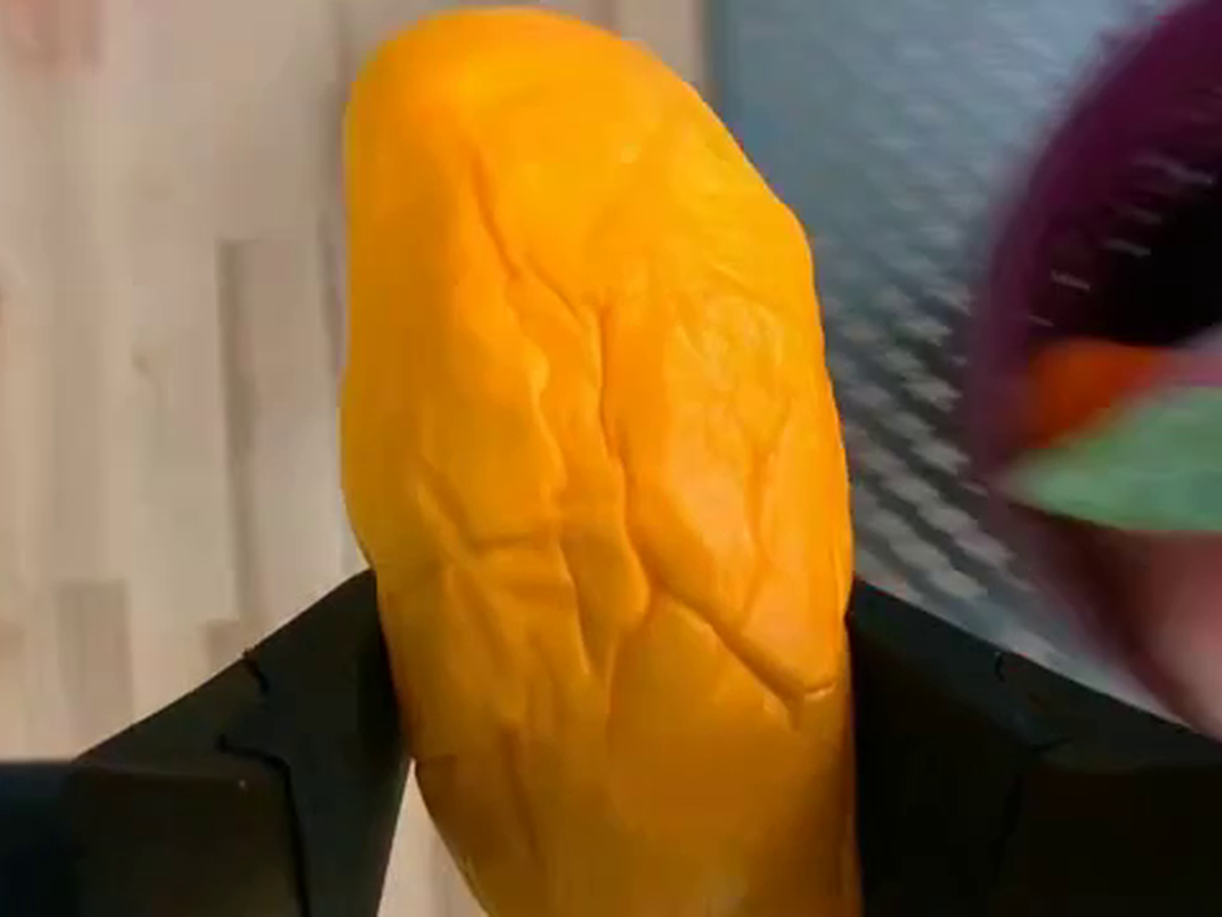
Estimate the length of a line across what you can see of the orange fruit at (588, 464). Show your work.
True size ≈ 5.0 cm
Edges: (345, 468), (844, 460)
Apparent size = √((844 - 345)² + (468 - 460)²) = 499 px
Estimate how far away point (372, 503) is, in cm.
8.0
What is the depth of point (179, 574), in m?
0.33
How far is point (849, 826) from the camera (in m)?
0.08
